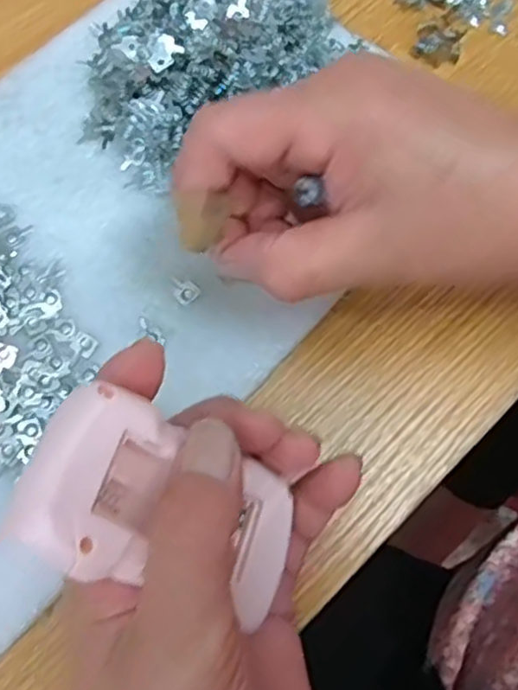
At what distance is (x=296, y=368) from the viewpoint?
0.29m

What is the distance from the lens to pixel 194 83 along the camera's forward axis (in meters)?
0.29

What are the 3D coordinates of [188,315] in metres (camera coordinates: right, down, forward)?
(-0.030, -0.013, 0.285)

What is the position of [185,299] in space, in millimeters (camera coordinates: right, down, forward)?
(-31, -20, 285)

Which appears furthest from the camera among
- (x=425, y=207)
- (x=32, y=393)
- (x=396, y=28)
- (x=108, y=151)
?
(x=396, y=28)

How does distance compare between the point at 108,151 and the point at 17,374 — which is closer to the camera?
the point at 17,374

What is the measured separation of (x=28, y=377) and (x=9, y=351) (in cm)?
1.4

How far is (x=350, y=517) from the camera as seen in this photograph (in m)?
0.28

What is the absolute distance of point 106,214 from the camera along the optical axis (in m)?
0.29

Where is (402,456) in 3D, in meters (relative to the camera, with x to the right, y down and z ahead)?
(0.055, 0.042, 0.289)

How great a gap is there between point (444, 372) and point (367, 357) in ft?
0.10

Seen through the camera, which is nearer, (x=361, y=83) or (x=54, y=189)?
(x=361, y=83)

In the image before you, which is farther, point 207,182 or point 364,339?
point 364,339

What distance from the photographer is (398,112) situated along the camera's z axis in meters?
0.20

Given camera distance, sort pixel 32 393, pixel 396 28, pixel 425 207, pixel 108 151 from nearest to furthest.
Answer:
pixel 425 207, pixel 32 393, pixel 108 151, pixel 396 28

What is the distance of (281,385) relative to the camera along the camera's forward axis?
29.0 centimetres

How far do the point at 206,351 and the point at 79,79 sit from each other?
145 mm

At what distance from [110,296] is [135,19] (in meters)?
0.14

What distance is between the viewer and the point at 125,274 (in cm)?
28.7

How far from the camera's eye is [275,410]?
28.2 cm

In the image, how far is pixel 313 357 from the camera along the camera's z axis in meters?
0.30

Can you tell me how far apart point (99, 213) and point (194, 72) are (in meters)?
0.08

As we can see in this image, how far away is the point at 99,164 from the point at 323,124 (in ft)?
0.44
